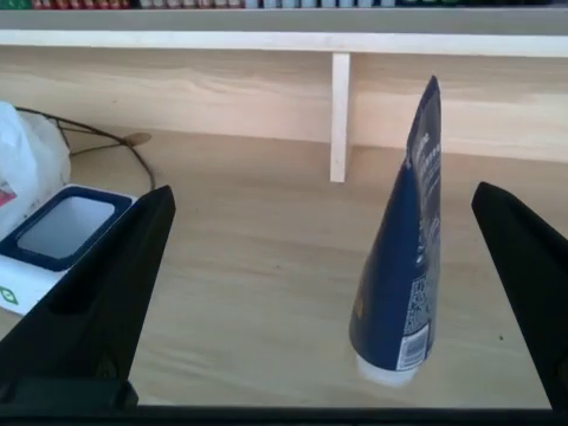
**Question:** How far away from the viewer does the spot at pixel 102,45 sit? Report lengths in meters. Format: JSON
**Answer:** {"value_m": 0.51}

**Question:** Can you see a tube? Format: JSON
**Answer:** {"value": true}

